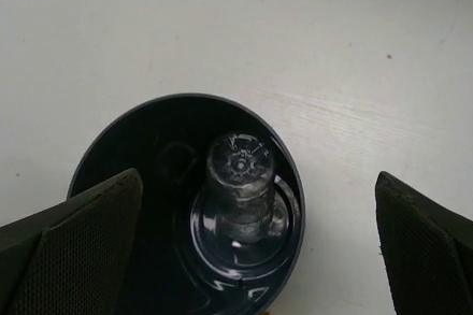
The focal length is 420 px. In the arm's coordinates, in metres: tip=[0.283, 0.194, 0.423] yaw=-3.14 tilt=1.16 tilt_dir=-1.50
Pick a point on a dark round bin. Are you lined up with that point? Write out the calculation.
Dark round bin: at (153, 302)
Where the gripper would land if it went straight down: (319, 231)
Error right in the picture ≈ -0.142 m
Error up in the picture ≈ -0.072 m
Picture right, in the arm's axes = (cos(yaw), sin(yaw)) = (cos(-3.14), sin(-3.14)) = (-1.000, -0.002)
Picture up, in the arm's axes = (-sin(yaw), cos(yaw)) = (0.002, -1.000)
Move = error right * picture right + error up * picture up = -0.142 * (-1.000, -0.002) + (-0.072) * (0.002, -1.000) = (0.142, 0.072) m
Target = tip + move = (0.283, 0.194) + (0.142, 0.072) = (0.425, 0.266) m
Distance to move = sqrt(0.142^2 + 0.072^2) = 0.159 m
Lined up (within 0.02 m)? 0.159 >= 0.02, so no
